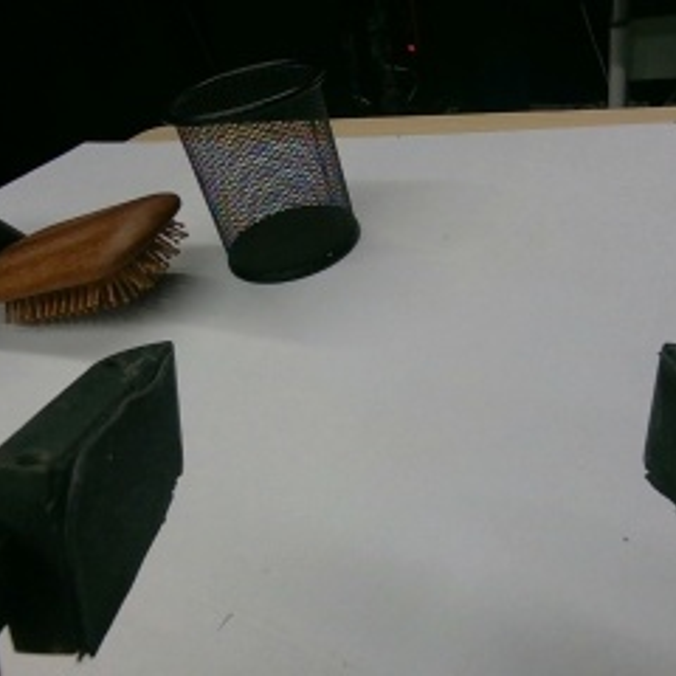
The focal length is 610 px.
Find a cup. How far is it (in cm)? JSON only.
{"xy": [268, 170], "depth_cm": 30.8}
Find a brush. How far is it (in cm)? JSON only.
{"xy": [80, 254], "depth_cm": 34.1}
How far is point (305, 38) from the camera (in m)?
1.648
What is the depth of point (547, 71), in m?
1.715
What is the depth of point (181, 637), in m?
0.190
